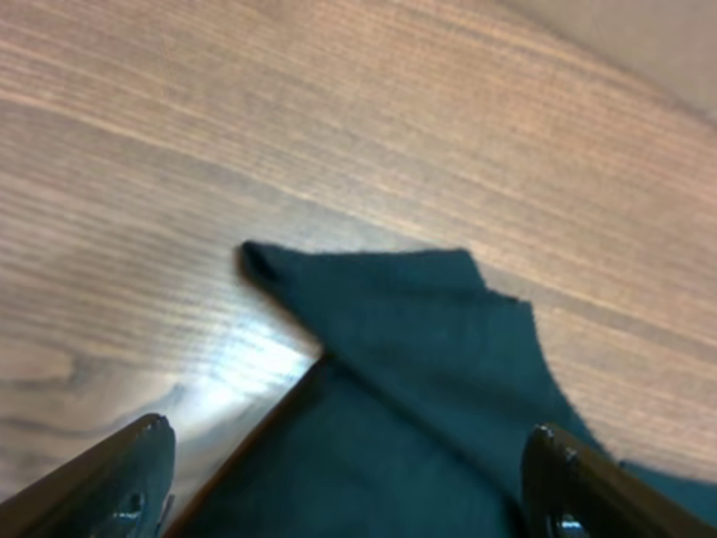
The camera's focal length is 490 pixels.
The dark fabric @ (383,458) lies ahead of the gripper tips, along the gripper axis, by 8 cm.
Aligning the claw with the dark fabric @ (383,458) in the end effector's frame takes 1 cm right and 9 cm down.
